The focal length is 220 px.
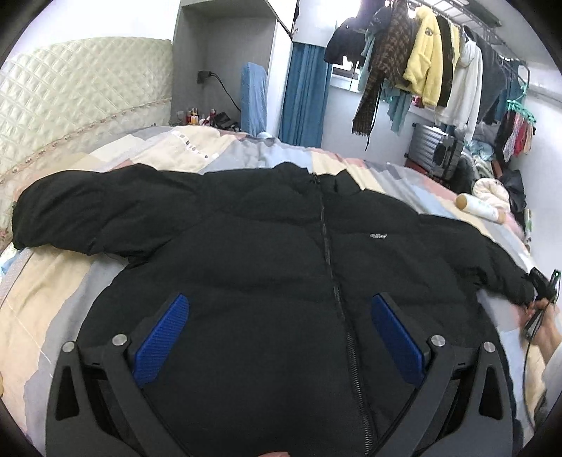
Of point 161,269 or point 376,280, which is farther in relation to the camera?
point 376,280

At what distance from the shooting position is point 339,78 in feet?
5.197

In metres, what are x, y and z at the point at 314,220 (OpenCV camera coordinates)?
(0.064, -0.019, 0.376)

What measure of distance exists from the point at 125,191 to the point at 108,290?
16.0 centimetres

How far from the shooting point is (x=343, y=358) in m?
0.169

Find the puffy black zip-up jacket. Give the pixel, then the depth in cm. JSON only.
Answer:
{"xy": [281, 267], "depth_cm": 26.0}

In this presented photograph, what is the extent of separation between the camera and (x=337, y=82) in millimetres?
1606

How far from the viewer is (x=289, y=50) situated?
1.287 m

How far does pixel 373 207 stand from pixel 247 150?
0.450 metres

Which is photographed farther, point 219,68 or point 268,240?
point 219,68

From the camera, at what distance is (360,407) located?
12.5 cm

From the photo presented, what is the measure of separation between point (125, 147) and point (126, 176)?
26.7 centimetres

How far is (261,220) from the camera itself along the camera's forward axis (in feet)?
1.151

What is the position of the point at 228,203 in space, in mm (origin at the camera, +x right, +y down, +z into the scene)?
(-85, -49, 364)

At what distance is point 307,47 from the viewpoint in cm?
137.3

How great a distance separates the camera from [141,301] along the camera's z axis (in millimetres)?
194

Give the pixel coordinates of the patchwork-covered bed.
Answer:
[52, 288]

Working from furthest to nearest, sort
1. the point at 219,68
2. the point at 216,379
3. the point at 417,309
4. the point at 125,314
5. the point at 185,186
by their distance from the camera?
the point at 219,68 > the point at 185,186 > the point at 417,309 > the point at 125,314 > the point at 216,379

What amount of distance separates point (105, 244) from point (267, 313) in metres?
0.240
